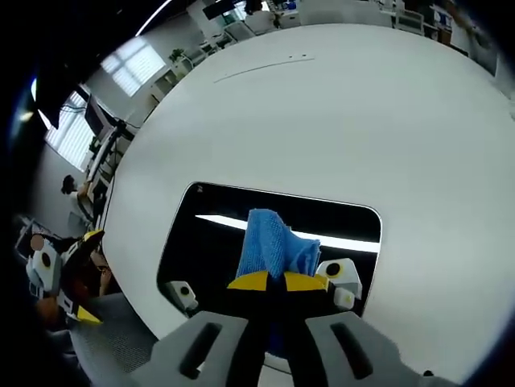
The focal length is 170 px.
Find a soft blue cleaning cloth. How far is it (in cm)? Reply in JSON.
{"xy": [274, 250], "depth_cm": 11.0}
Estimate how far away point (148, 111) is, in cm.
294.9
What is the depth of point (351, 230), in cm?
12.1
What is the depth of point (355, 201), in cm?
13.6
